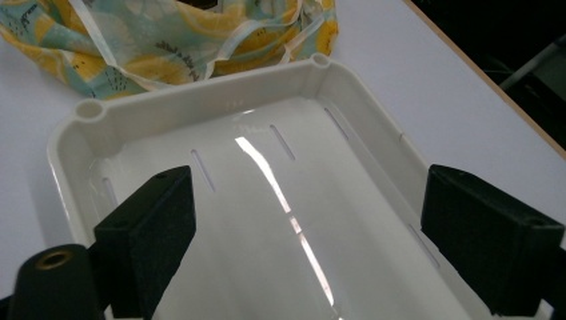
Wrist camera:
(1) is the tray seen at <280, 180> nearer to camera compared to the spot at <131, 172>
Solution: Nope
(2) How far is the spot at <272, 47> to the tray seen at <280, 180>?
Solution: ~106 millimetres
(3) Tell me the distance between the camera and the spot at <519, 207>.
Solution: ~69 millimetres
(4) Check: the spot at <119, 218> nearer than 40 millimetres to camera?
Solution: Nope
(5) I'd like the distance from the camera to the spot at <88, 23>.
Solution: ~179 millimetres
(6) Depth estimate for the spot at <535, 83>, please.
Solution: ~1387 millimetres
(7) Estimate how far from the lens the spot at <272, 47> is.
Solution: ~229 millimetres
(8) What depth does the camera see the spot at <377, 264> at?
Solution: ~197 millimetres
